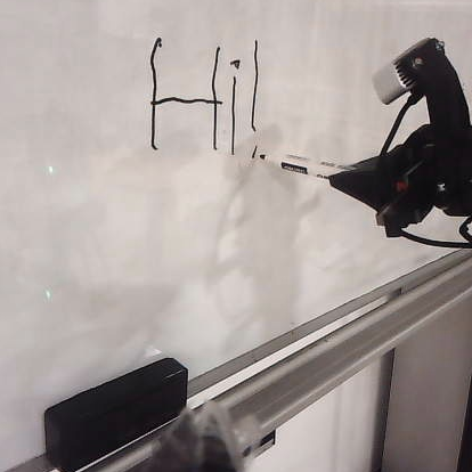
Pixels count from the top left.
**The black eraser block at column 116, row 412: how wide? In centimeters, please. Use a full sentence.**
The breadth of the black eraser block at column 116, row 412 is about 5.6 cm.

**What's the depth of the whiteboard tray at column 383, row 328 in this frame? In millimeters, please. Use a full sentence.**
From where the picture was taken, the whiteboard tray at column 383, row 328 is about 724 mm away.

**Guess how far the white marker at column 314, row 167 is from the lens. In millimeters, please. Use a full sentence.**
The range from the camera to the white marker at column 314, row 167 is 479 mm.

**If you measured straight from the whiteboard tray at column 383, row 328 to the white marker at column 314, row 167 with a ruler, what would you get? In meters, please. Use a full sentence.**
Going straight from the whiteboard tray at column 383, row 328 to the white marker at column 314, row 167 covers 0.342 m.

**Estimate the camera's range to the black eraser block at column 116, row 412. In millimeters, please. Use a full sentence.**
The black eraser block at column 116, row 412 has a depth from the camera of 426 mm.

